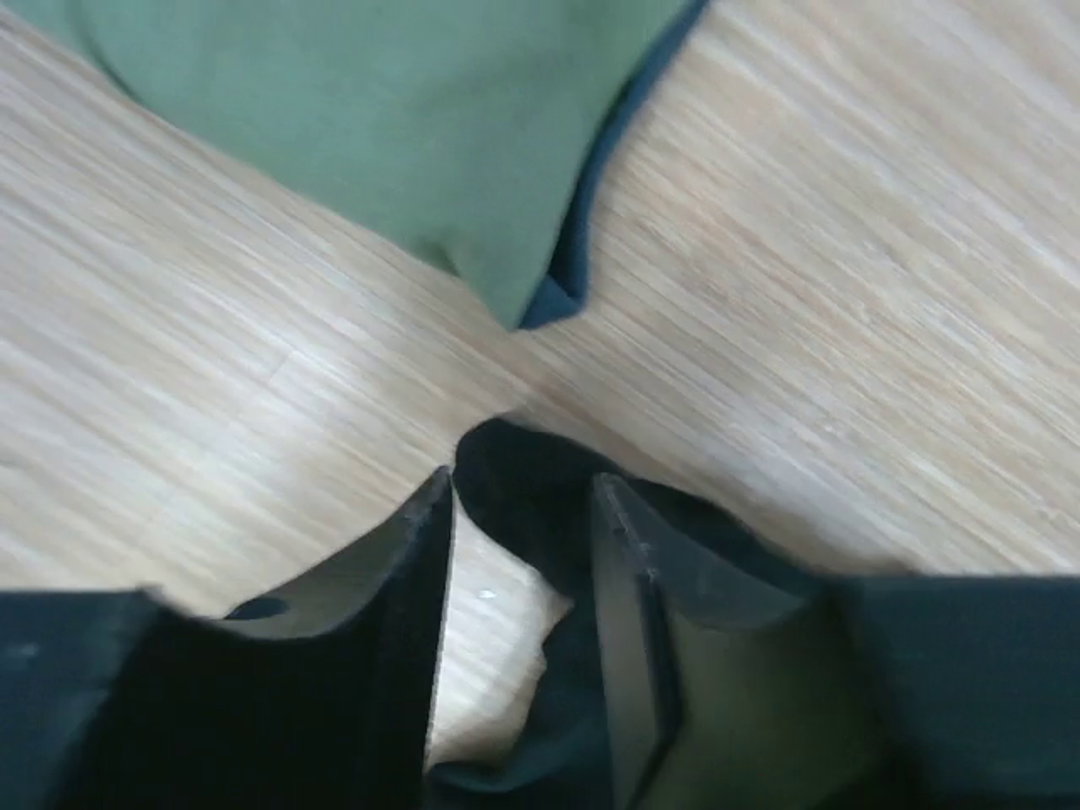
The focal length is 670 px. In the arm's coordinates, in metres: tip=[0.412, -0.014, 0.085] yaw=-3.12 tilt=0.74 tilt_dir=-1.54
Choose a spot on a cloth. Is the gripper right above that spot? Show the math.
Cloth: at (459, 125)
Where the gripper would land: (530, 438)
Gap right in the picture ~ -0.017 m
Gap up in the picture ~ 0.087 m
Picture right, in the arm's axes = (cos(yaw), sin(yaw)) = (cos(-3.12), sin(-3.12)) = (-1.000, -0.022)
Picture up, in the arm's axes = (-sin(yaw), cos(yaw)) = (0.022, -1.000)
Move = gap right * picture right + gap up * picture up = -0.017 * (-1.000, -0.022) + 0.087 * (0.022, -1.000) = (0.019, -0.087) m
Goal = tip + move = (0.412, -0.014) + (0.019, -0.087) = (0.431, -0.101) m
Length of the move = sqrt(0.019**2 + (-0.087)**2) = 0.089 m
Lined up (within 0.02 m)? 0.089 >= 0.02, so no
